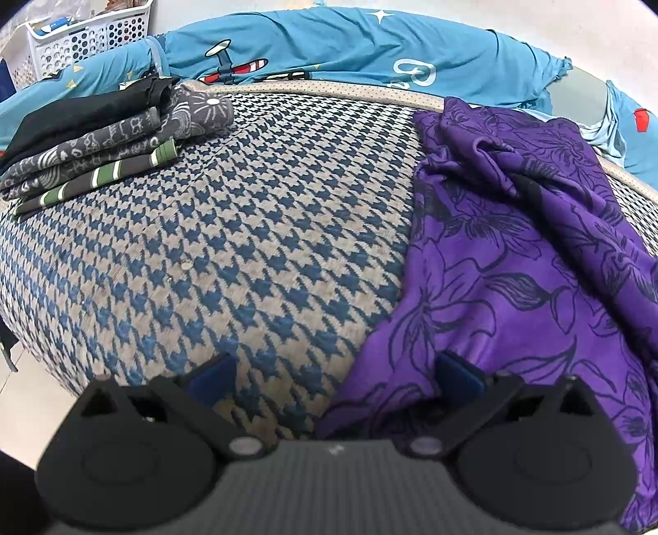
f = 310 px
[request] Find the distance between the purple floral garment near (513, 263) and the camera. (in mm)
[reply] Somewhere near 177 millimetres.
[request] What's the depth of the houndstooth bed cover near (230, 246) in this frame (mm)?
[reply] I'd estimate 206 millimetres.
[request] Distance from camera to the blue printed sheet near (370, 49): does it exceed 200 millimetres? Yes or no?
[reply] yes
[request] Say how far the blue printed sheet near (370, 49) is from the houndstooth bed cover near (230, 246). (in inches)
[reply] About 17.7 inches.
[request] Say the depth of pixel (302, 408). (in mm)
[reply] Estimated at 137 millimetres.
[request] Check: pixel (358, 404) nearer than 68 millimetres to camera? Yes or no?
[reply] no
